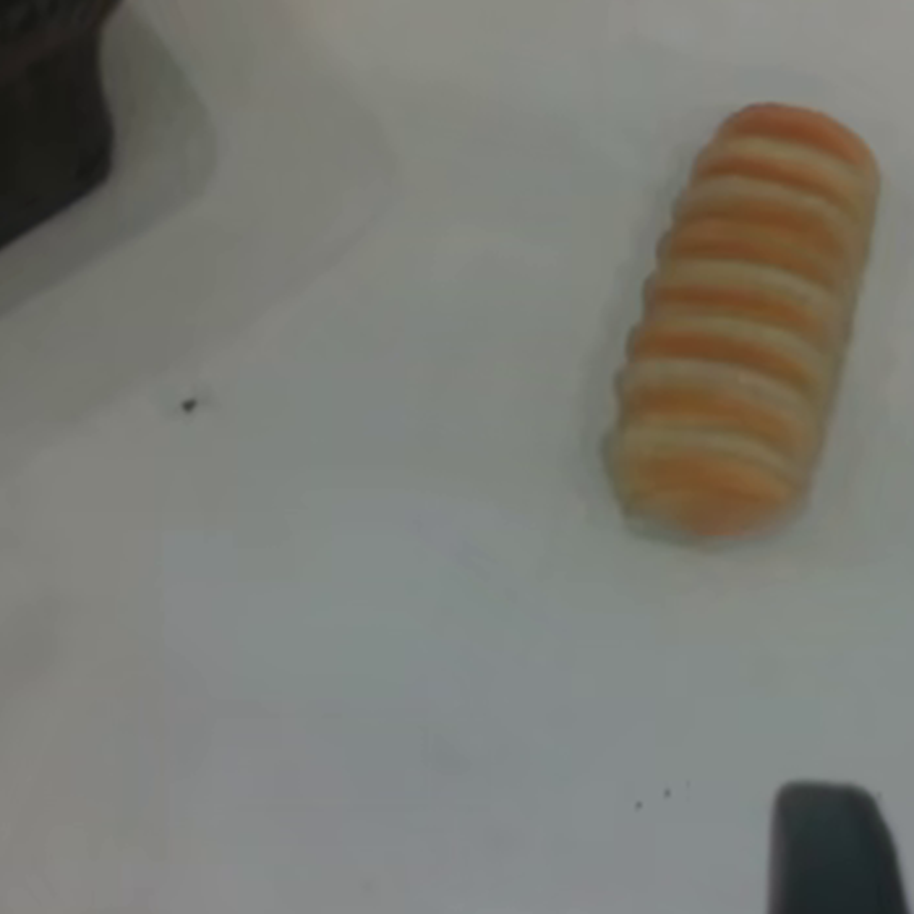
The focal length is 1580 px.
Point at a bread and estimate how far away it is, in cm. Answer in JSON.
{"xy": [745, 322], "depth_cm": 46.5}
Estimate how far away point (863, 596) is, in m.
0.471
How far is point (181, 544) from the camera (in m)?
0.486
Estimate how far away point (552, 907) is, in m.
0.436
